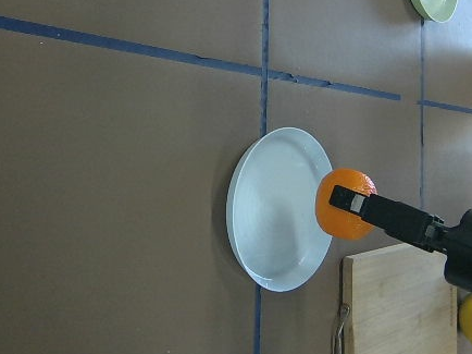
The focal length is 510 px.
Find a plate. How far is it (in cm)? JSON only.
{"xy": [278, 240], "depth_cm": 59.5}
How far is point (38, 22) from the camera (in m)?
0.41
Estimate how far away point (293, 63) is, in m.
0.63
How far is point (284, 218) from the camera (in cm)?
60.2
